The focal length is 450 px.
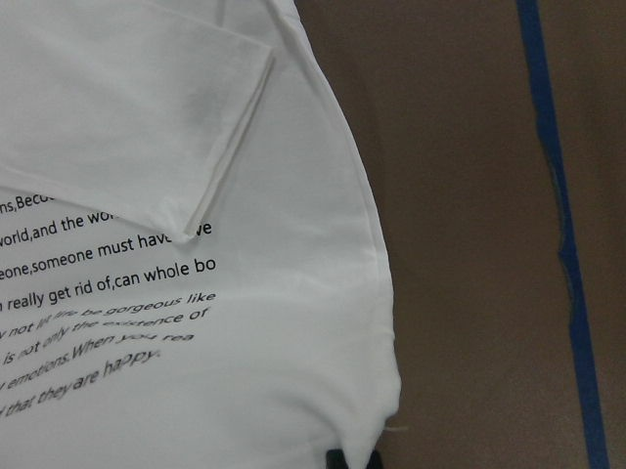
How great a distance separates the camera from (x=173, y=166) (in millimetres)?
279

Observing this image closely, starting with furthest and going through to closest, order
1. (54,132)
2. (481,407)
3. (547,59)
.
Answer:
(54,132) > (481,407) > (547,59)

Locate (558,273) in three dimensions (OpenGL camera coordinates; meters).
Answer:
(0.131, -0.021, -0.241)

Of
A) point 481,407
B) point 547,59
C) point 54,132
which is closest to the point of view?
point 547,59

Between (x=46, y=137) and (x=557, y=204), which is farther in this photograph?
(x=46, y=137)

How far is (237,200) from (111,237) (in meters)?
0.09

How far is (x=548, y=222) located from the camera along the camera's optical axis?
240mm

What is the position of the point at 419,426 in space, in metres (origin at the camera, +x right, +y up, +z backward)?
(0.062, -0.114, -0.266)

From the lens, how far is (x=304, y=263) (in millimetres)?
268

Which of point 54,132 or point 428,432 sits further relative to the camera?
point 54,132

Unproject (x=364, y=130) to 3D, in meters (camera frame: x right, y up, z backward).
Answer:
(0.028, 0.058, -0.257)

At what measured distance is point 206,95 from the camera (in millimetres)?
271

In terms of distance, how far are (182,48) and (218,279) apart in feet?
0.47

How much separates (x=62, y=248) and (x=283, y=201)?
15.7 cm

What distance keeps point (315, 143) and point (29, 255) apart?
0.21 meters

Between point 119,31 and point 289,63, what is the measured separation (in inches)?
4.39

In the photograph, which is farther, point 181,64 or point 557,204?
point 181,64

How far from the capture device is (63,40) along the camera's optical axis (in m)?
0.29

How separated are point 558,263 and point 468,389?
3.40 inches

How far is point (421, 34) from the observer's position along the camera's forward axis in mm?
245

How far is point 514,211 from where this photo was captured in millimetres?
243

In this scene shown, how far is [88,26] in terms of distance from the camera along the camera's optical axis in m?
0.28

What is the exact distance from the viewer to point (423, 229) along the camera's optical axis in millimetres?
254
